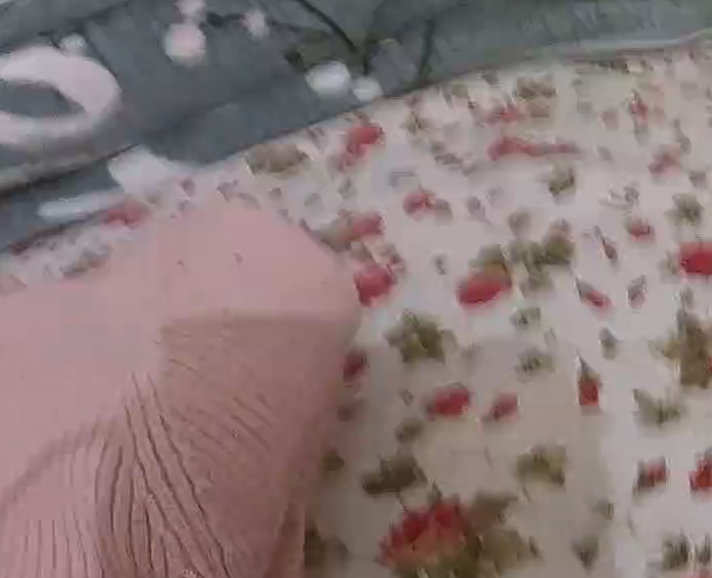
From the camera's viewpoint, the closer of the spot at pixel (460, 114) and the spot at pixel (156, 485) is the spot at pixel (156, 485).
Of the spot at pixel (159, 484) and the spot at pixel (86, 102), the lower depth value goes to the spot at pixel (159, 484).
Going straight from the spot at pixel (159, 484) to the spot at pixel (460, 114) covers 9.7 inches.
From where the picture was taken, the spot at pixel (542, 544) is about 5.2 inches away.
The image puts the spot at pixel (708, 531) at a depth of 4.8 inches.
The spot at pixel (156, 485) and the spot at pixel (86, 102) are 11.0 inches apart.
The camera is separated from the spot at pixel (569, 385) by 6.6 inches.
